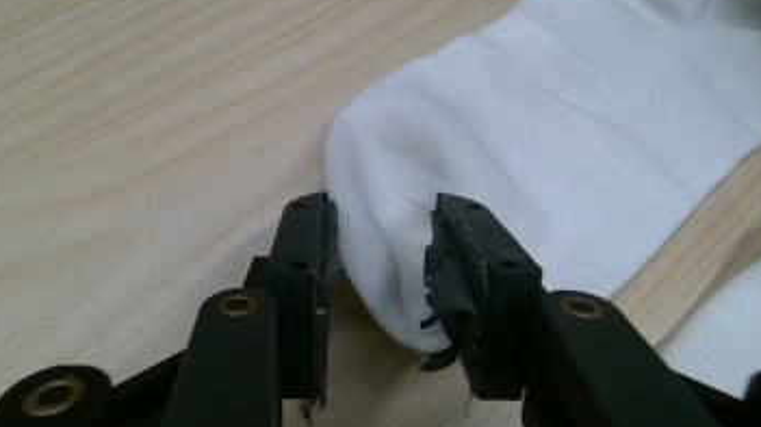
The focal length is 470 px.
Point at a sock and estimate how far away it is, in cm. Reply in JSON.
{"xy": [579, 118], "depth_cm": 12.7}
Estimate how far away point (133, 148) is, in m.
0.127
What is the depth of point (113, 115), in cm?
13.2
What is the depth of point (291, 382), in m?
0.071
